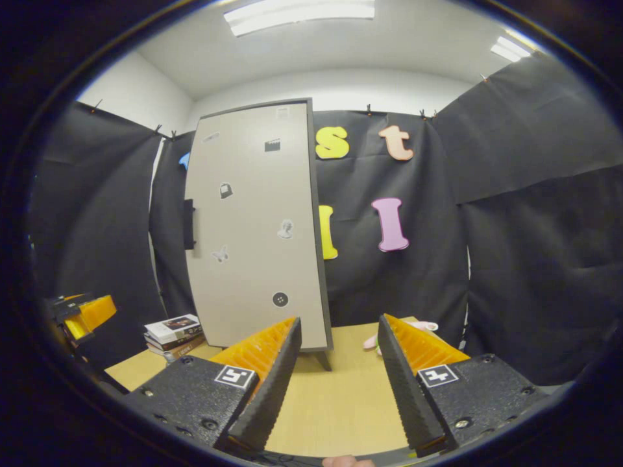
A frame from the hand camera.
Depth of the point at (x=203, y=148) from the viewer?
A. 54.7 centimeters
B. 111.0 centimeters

A

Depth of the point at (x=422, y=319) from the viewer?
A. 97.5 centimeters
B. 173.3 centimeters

A

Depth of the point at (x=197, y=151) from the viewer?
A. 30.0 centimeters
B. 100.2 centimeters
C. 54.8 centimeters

C

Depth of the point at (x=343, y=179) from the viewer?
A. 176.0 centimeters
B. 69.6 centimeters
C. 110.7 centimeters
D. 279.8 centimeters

C

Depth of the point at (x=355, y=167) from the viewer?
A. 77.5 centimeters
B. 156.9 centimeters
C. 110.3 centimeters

C

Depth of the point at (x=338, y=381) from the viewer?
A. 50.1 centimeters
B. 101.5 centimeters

A

